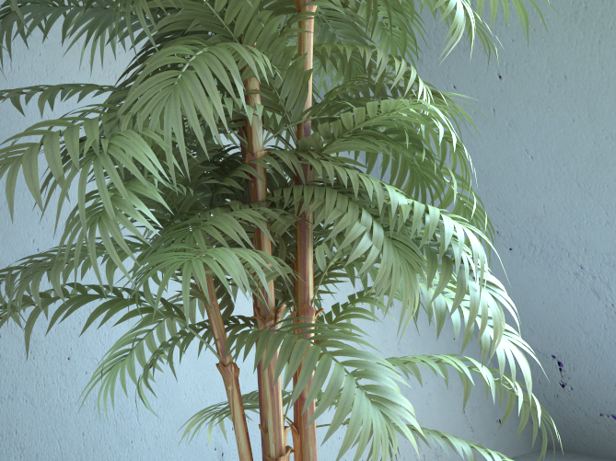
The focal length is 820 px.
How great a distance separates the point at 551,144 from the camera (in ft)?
7.12

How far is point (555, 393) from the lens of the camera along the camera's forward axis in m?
2.90

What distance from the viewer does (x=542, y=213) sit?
236cm

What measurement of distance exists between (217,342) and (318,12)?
0.60 metres

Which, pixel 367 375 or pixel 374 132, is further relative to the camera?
pixel 374 132

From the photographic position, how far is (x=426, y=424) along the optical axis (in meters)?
2.84

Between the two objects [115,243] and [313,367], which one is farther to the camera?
[115,243]

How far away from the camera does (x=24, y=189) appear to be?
2133 millimetres

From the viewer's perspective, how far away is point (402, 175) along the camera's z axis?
136cm

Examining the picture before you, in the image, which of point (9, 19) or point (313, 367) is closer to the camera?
point (313, 367)

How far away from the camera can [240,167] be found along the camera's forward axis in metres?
1.23

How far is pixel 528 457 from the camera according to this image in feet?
9.98

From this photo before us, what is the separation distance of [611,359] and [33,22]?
2007 millimetres

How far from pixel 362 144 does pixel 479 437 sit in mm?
1982

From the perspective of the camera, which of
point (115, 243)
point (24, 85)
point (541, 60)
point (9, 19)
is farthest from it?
point (24, 85)

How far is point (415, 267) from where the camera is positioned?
108 centimetres

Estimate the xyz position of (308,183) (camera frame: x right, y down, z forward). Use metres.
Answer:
(0.00, -0.07, 1.28)

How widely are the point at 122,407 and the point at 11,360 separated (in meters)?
0.32

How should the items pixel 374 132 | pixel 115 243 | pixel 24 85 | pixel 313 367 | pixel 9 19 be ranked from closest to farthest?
pixel 313 367 < pixel 115 243 < pixel 374 132 < pixel 9 19 < pixel 24 85

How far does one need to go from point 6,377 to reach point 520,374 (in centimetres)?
179

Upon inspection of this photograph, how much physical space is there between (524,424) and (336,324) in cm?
38

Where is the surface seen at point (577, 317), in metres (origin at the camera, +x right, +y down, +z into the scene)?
(0.85, 0.28, 2.56)

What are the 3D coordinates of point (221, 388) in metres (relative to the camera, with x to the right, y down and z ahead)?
(-0.25, 0.47, 2.41)
